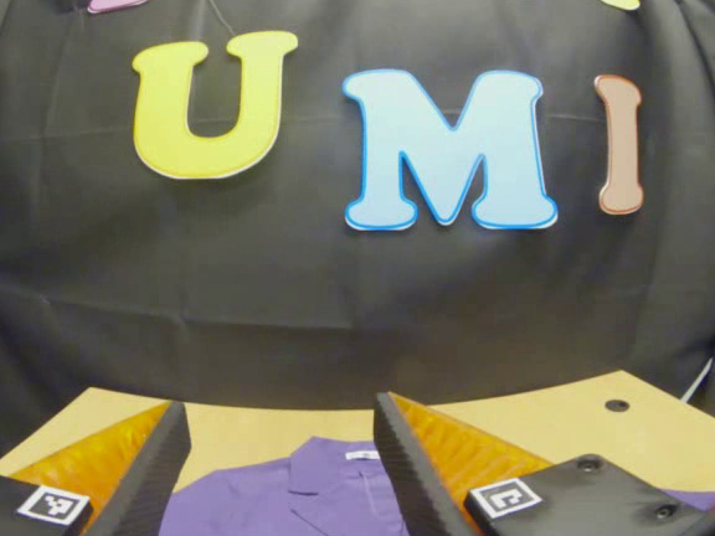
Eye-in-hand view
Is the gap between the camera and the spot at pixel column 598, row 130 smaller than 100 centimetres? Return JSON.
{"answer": true}
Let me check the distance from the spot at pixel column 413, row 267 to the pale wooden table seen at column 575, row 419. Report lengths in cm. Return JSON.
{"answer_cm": 47.8}
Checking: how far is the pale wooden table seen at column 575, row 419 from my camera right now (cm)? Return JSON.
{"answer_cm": 63.1}
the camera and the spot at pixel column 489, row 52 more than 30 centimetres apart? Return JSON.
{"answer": true}
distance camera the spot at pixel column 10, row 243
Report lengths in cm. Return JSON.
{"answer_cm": 68.1}
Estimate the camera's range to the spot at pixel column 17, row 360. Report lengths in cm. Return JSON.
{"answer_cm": 71.2}
